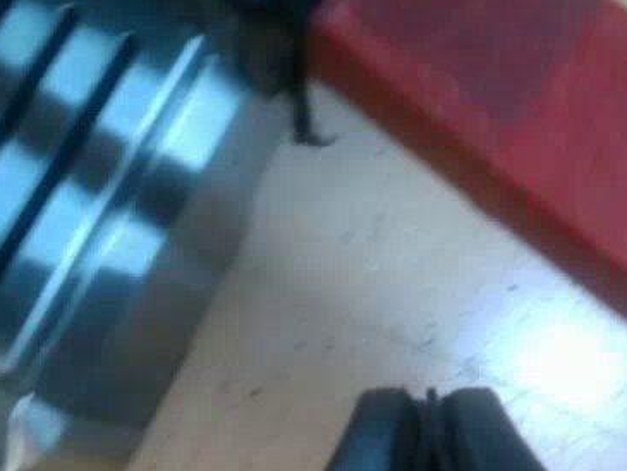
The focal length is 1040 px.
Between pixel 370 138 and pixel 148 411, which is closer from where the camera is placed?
pixel 148 411

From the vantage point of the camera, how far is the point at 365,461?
0.097 m

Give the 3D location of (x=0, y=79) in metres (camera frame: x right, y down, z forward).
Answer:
(-0.071, -0.035, 0.244)

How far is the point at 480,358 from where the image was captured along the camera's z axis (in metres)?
0.281

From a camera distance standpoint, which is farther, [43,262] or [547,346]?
[547,346]

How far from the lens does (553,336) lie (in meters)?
0.281

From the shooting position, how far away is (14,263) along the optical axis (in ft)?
0.771

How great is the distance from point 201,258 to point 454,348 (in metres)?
0.074

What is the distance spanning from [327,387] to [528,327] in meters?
0.057

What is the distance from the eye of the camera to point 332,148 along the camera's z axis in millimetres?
295

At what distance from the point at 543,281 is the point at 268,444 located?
0.285 feet

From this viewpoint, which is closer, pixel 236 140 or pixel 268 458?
pixel 236 140

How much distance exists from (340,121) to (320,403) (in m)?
0.080

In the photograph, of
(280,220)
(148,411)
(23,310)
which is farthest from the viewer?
(280,220)

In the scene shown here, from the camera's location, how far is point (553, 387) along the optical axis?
278mm

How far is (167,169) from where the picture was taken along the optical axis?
240mm

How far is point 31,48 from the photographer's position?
246 millimetres

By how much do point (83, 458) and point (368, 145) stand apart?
0.374 ft

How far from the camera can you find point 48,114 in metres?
0.242

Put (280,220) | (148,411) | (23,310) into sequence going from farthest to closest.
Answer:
(280,220) → (148,411) → (23,310)

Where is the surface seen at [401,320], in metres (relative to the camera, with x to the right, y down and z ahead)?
(0.024, 0.023, 0.284)

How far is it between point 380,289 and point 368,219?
20mm

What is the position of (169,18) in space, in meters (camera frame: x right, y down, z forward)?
(-0.033, -0.051, 0.245)
